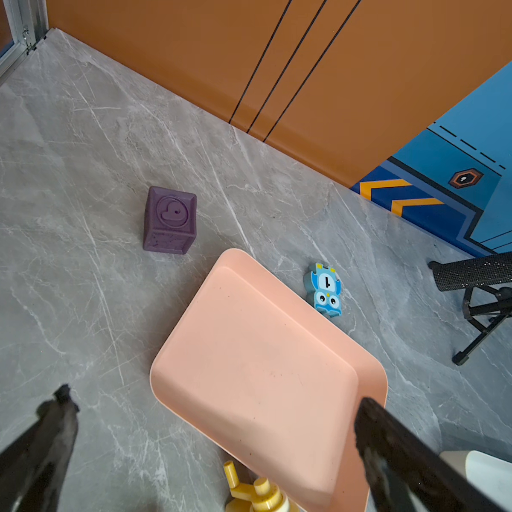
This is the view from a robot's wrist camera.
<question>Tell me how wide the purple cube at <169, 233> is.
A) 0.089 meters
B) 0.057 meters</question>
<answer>B)</answer>
